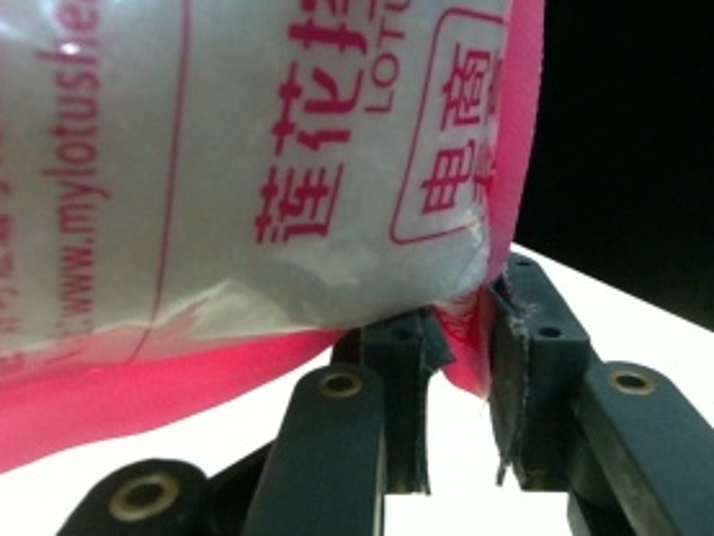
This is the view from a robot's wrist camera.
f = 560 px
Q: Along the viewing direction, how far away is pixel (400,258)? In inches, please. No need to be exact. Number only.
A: 3
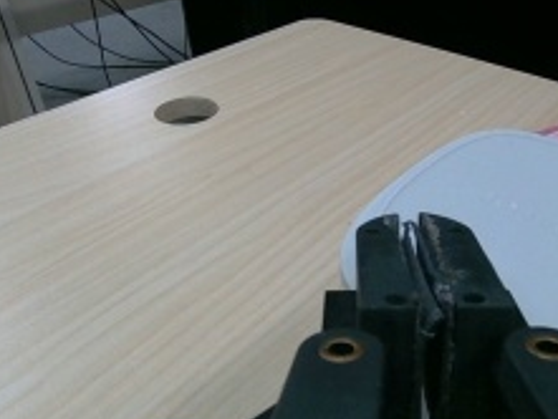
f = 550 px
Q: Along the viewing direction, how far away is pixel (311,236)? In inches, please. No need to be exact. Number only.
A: 12
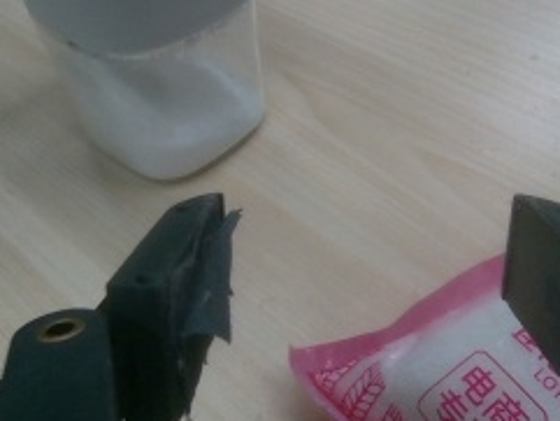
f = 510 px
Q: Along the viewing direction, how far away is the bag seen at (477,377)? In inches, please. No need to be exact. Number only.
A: 5
